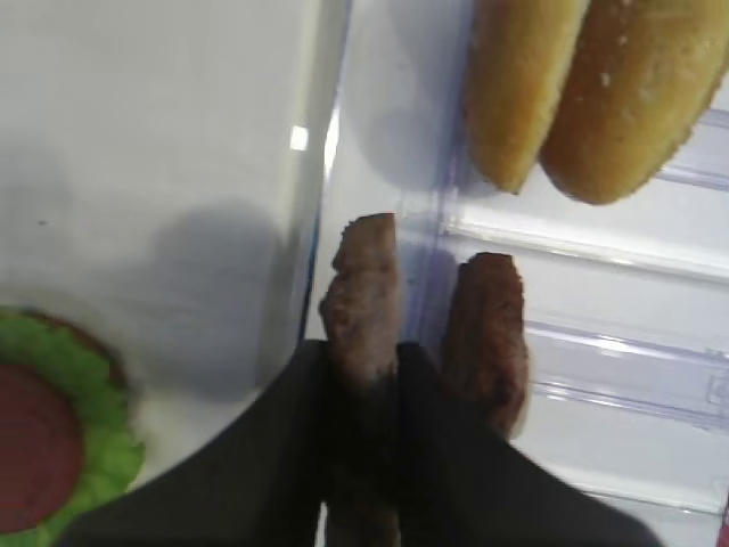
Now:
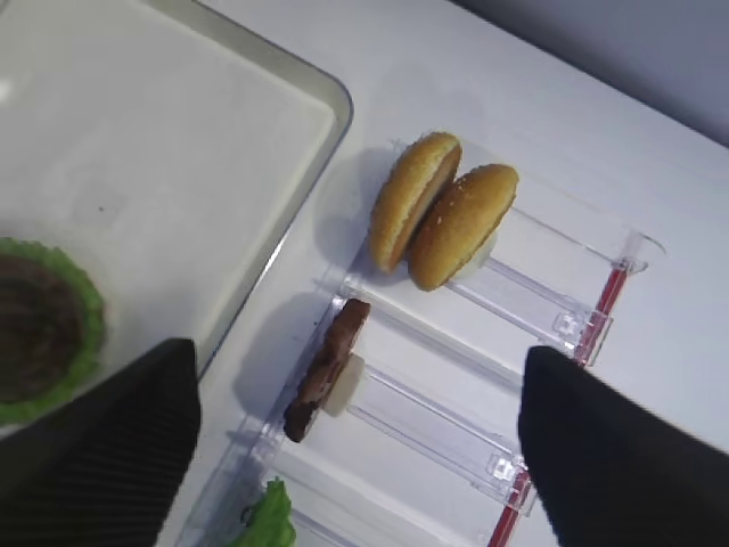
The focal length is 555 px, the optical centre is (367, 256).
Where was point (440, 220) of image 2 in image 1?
[607, 79]
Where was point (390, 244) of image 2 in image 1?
[528, 155]
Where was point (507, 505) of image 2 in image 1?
out of view
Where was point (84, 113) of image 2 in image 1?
out of view
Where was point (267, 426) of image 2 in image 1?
hidden
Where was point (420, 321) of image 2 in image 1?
[561, 231]
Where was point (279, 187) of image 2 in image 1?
[286, 99]
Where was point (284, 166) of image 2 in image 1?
[280, 63]
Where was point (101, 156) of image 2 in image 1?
[6, 144]
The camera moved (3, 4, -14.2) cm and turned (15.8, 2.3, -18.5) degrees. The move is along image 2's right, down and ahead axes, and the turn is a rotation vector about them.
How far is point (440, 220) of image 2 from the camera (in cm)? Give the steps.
Match in image 1: (607, 79)
Lens distortion: small
Corrected for the turn = (607, 79) rotated by (-15.8, -2.3, 18.5) degrees = (592, 313)
Parallax in x = 592 − 440 = 152 px
Pixels from centre = 592 − 367 = 225 px
Depth = (focal length × move right − pixels from centre × move ahead) ÷ parallax = (555 × 3 − 225 × (-14.2)) ÷ 152 = (1665 − (-3195)) ÷ 152 = 4860 ÷ 152 = 32.0 cm
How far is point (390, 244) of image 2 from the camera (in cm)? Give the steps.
Match in image 1: (528, 155)
Lens distortion: small
Corrected for the turn = (528, 155) rotated by (-15.8, -2.3, 18.5) degrees = (503, 359)
Parallax in y = 359 − 244 = 115 px
Pixels from centre = 359 − 256 = 103 px
Depth = (focal length × move down − pixels from centre × move ahead) ÷ parallax = (555 × 4 − 103 × (-14.2)) ÷ 115 = (2220 − (-1462.6)) ÷ 115 = 3682.6 ÷ 115 = 32.0 cm
